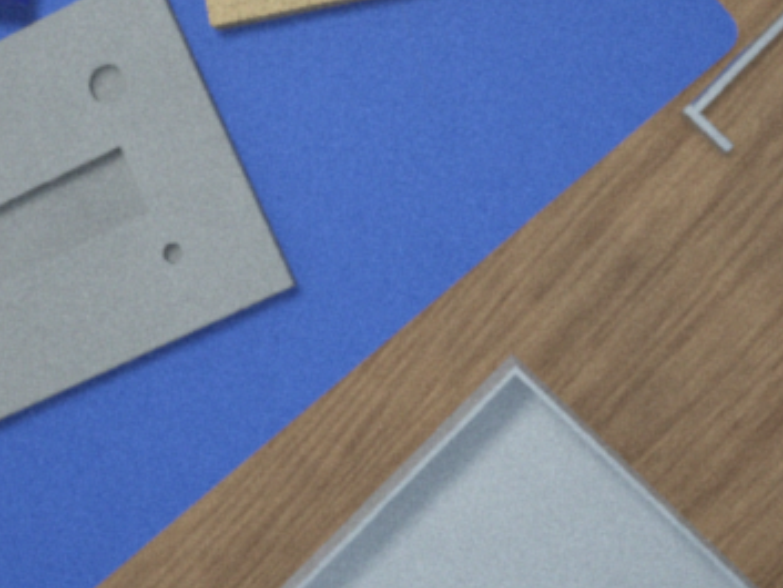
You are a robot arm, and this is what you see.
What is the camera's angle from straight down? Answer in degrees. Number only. 7
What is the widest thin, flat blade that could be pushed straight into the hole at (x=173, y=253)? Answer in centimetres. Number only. 0.9
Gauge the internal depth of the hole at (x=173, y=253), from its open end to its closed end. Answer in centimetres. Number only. 0.5
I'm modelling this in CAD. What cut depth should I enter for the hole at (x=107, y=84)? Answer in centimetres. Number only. 0.5
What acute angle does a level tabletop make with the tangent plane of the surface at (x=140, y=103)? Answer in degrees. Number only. 0
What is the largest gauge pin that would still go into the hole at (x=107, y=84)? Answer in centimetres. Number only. 1.7
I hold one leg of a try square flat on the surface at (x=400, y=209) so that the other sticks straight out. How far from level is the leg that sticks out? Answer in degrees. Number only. 90
